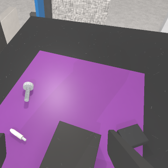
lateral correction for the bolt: 7.8 cm to the left
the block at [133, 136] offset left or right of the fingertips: 16.8 cm to the right
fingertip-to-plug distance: 29.0 cm
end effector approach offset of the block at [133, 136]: 22.2 cm
